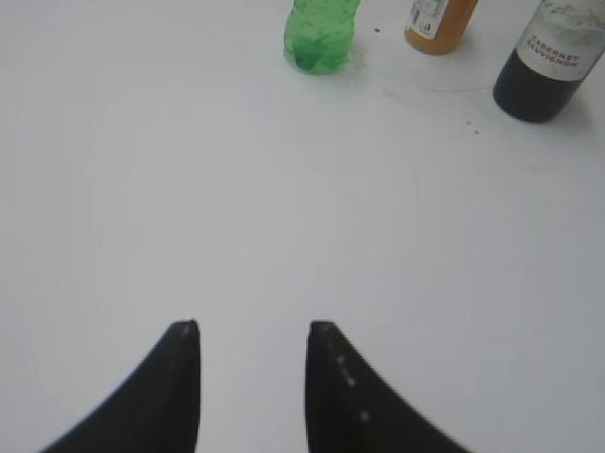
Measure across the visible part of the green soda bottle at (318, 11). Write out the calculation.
Real span ≈ 4.8 cm
Edge pixels: (293, 7), (354, 18)
Apparent span = √((354 - 293)² + (18 - 7)²) = 62 px
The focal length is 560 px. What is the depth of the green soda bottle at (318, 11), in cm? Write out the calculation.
Depth = focal length · real span / apparent span = 560 · 4.8 / 62 = 43.4 cm
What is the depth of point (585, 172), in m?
0.422
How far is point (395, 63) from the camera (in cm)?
50.0
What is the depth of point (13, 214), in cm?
36.1
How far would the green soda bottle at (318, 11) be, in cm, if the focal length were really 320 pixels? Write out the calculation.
Depth = focal length · real span / apparent span = 320 · 4.8 / 62 = 24.8 cm
